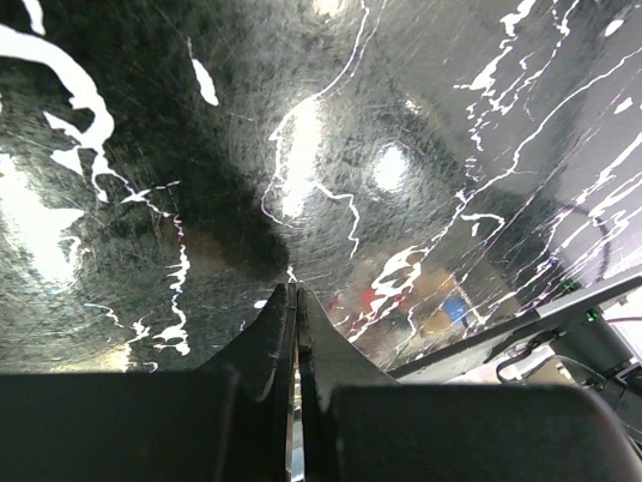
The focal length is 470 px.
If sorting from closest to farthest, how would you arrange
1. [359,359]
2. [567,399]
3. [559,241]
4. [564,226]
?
[567,399] → [359,359] → [564,226] → [559,241]

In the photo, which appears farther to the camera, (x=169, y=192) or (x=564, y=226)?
(x=564, y=226)

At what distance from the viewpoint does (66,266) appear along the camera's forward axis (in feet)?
0.33

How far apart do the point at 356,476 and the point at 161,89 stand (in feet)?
0.22

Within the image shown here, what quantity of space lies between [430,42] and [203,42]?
4.6 centimetres

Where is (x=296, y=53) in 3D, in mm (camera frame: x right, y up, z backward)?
(-4, 33, -81)

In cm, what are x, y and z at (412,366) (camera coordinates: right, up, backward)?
(7.7, -10.5, -39.6)

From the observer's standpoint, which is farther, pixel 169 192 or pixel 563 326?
pixel 563 326

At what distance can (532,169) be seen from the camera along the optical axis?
0.17 metres

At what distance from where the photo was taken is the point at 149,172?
3.48 inches

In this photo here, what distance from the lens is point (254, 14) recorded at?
2.81 inches

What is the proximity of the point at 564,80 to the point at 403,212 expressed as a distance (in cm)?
5.7

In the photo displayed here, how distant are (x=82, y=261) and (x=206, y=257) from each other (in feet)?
0.10

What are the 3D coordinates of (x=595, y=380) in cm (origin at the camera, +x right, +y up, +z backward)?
(27.5, -14.0, -47.6)

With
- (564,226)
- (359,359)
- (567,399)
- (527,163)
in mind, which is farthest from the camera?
(564,226)

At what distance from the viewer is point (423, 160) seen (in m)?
0.13

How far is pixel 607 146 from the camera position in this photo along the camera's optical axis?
0.18 meters

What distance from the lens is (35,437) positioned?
0.03 meters

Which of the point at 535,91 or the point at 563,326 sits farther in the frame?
the point at 563,326

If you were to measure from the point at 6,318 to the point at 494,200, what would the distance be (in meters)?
0.16

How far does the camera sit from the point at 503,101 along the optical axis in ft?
0.40

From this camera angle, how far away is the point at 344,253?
0.16 m

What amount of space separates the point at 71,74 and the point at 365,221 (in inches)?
3.70
